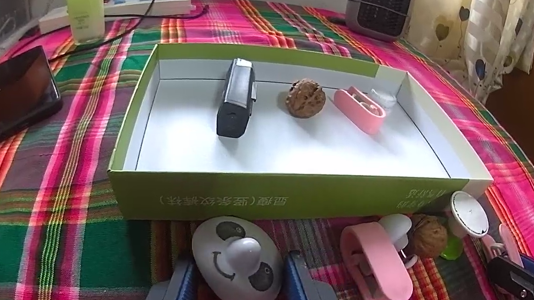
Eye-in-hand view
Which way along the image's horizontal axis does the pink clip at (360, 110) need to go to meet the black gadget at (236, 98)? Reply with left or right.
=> Left
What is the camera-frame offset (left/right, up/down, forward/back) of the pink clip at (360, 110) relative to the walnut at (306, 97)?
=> 4.7 cm right / 0.4 cm down / 1.1 cm forward
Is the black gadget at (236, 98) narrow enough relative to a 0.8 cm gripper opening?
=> No
